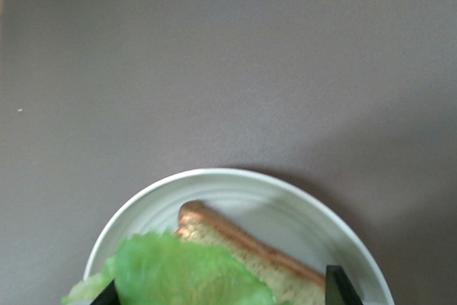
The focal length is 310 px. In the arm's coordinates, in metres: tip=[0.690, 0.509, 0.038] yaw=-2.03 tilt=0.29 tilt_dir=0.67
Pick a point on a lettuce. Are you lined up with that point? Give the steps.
Lettuce: pixel (188, 290)
Going straight down, the gripper lands at: (238, 272)
Offset right in the image ≈ -0.011 m
Offset up in the image ≈ 0.004 m
Image right, in the arm's axes = (cos(yaw), sin(yaw)) = (cos(-2.03), sin(-2.03)) = (-0.443, -0.896)
Image up, in the arm's axes = (-sin(yaw), cos(yaw)) = (0.896, -0.443)
Move = offset right * image right + offset up * image up = -0.011 * (-0.443, -0.896) + 0.004 * (0.896, -0.443) = (0.008, 0.008) m
Target = tip + move = (0.690, 0.509) + (0.008, 0.008) = (0.698, 0.517) m
Length of the move = sqrt(0.008^2 + 0.008^2) = 0.011 m
Lined up (within 0.02 m)? 0.011 < 0.02, so yes
